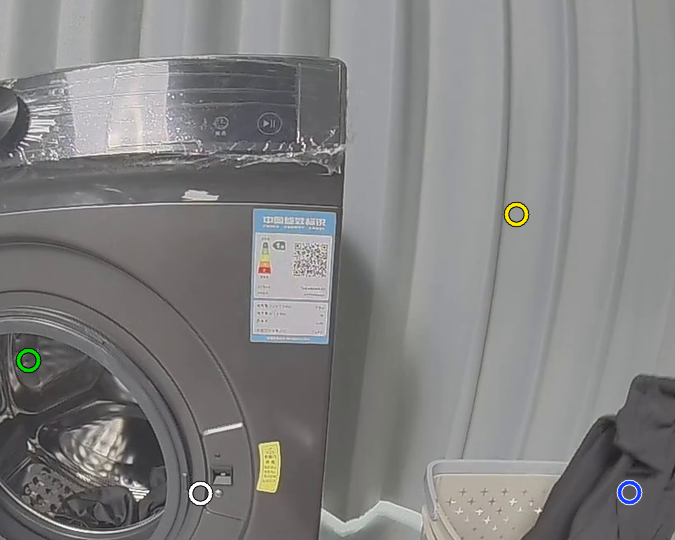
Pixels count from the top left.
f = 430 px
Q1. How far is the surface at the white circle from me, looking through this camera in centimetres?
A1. Looks like 36.4 centimeters.

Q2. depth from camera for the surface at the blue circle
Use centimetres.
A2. 38.9 centimeters from the camera.

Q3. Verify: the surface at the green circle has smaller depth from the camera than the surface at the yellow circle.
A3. Yep

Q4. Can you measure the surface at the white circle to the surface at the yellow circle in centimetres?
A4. About 91.8 centimeters.

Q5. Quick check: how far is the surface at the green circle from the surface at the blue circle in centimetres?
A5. Estimated: 92.6 centimeters.

